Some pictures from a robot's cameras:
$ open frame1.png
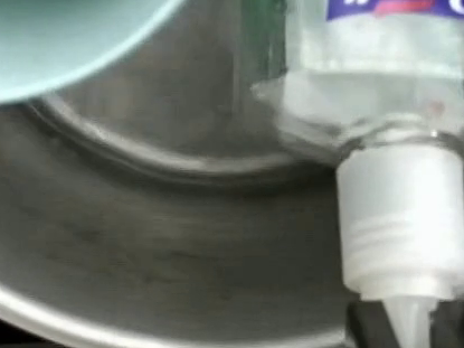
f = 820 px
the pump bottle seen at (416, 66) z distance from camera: 7.2in
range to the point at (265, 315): 8.1in
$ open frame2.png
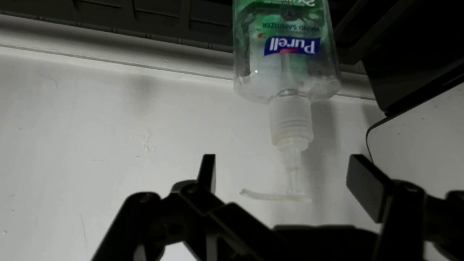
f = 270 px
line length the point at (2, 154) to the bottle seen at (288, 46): 12.3in
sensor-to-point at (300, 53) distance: 7.7in
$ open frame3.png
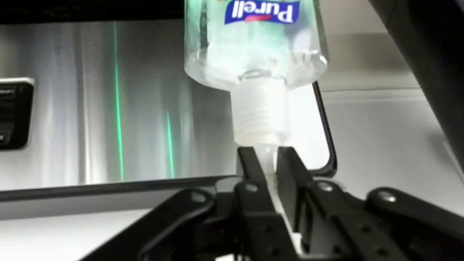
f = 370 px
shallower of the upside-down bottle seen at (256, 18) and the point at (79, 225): the upside-down bottle seen at (256, 18)
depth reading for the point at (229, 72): 7.4in
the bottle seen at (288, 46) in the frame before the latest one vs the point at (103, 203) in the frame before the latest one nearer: the bottle seen at (288, 46) in the frame before the latest one
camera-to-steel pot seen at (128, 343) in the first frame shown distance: 7.4in
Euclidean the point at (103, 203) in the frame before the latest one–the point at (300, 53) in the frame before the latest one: 10.0in
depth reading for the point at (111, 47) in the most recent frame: 14.0in
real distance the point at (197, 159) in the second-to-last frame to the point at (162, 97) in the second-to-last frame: 3.8in
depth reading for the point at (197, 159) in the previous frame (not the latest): 13.5in
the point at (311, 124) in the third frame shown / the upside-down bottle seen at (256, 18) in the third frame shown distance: 6.6in
